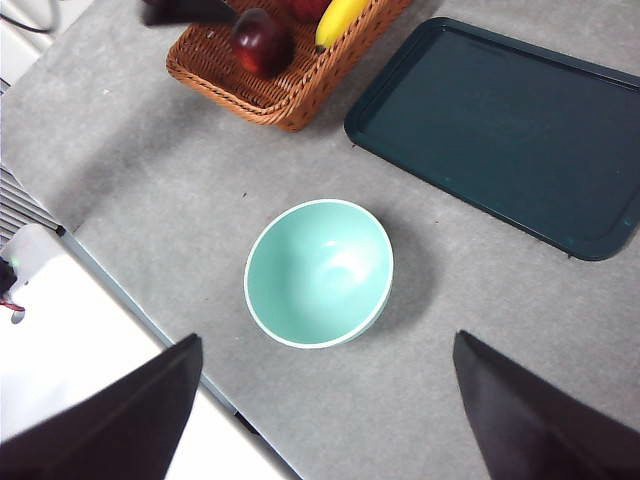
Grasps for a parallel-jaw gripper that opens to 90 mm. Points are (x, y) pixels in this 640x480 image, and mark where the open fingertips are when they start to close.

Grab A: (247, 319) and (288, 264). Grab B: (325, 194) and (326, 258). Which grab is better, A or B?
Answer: B

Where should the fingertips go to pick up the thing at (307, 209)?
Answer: [[267, 346], [307, 303]]

